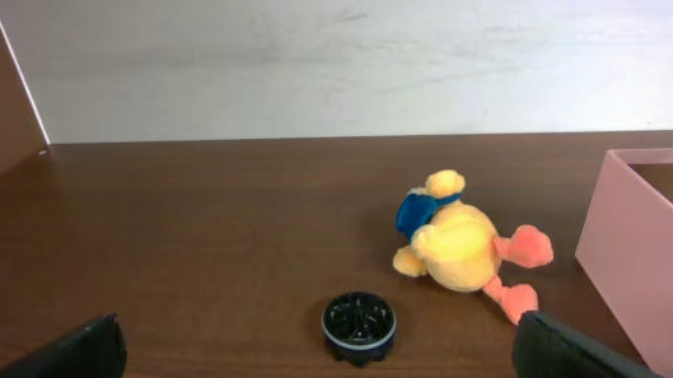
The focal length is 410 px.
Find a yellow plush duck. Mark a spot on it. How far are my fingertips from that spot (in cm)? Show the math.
Where the fingertips would meet: pixel (318, 335), depth ≈ 9.5 cm
Yellow plush duck: pixel (457, 250), depth ≈ 30.4 cm
Ahead = object depth − fingertip depth = 30.4 − 9.5 = 20.9 cm
Right of the fingertips ≈ 10.1 cm
Down from the fingertips ≈ 1.1 cm
Straight-line distance = √(ahead² + right² + down²) = √(20.9² + 10.1² + 1.1²) = 23.2 cm
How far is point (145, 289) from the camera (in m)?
0.363
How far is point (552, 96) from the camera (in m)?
0.565
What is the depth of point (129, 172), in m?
0.572
